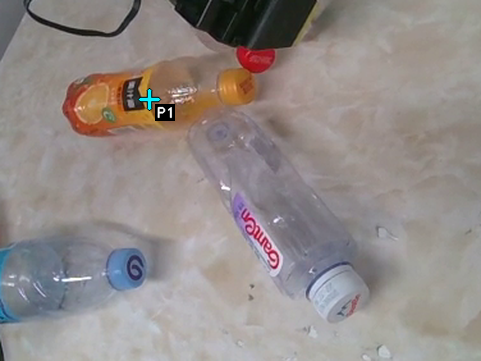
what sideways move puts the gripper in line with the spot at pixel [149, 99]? 8.0 cm to the left.
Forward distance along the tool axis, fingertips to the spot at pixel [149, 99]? 33.6 cm.
